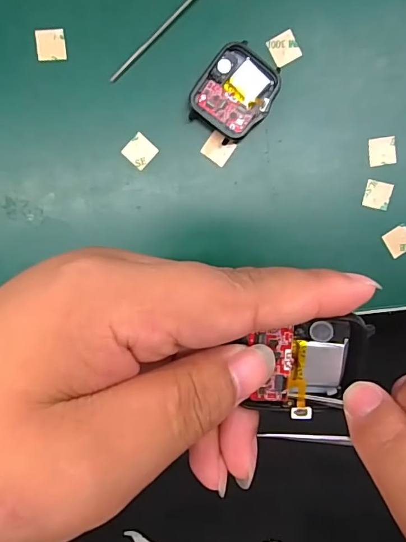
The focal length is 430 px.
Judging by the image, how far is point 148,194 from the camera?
247 mm

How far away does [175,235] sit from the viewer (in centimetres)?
25.1

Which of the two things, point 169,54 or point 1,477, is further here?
point 169,54

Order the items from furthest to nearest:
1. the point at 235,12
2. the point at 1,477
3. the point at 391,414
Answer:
the point at 235,12 → the point at 391,414 → the point at 1,477

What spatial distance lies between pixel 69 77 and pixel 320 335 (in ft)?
0.638

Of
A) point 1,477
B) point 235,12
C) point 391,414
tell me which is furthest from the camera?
point 235,12

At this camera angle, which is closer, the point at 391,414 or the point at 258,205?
the point at 391,414

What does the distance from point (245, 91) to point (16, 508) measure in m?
0.213

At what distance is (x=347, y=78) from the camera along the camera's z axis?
24.4 centimetres

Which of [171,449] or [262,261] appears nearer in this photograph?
[171,449]

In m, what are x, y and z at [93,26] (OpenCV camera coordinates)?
(-0.059, -0.132, 0.234)

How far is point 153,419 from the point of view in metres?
0.109

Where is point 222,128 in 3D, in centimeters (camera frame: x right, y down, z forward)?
(1.1, -7.8, 23.7)

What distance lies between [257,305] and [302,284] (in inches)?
0.64

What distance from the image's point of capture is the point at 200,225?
0.250 meters

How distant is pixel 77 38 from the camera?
0.771 ft

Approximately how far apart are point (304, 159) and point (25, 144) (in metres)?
0.157

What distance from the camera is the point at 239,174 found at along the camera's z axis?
0.247 meters

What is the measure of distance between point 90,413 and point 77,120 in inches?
7.30

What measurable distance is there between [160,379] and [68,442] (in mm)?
29

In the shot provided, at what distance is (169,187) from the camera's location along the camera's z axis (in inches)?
9.72

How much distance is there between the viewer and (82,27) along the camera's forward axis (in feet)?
0.769

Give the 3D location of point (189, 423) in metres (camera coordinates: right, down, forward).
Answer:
(-0.004, 0.041, 0.116)
